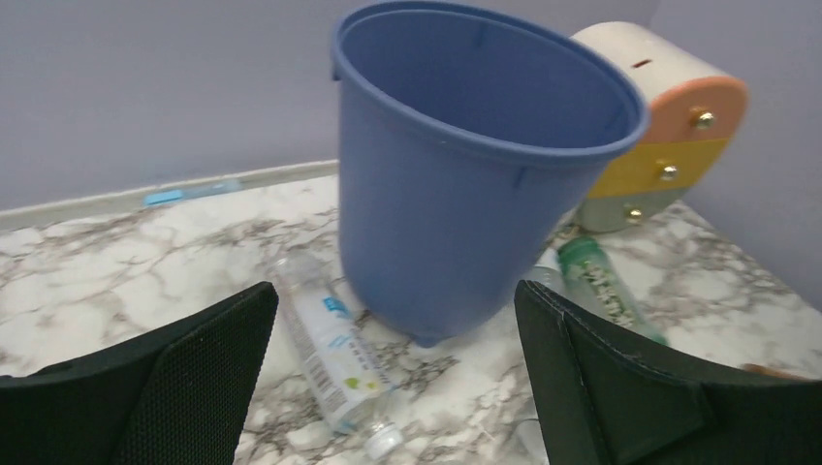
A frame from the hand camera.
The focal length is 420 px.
Taken left-right from the claw, the blue-and-white-labelled bottle located at (x=333, y=350) is located 0.062 meters to the left.
Counting only the direction the gripper points, the blue-and-white-labelled bottle located at (x=333, y=350) is ahead of the jaw tips by 0.077 meters.
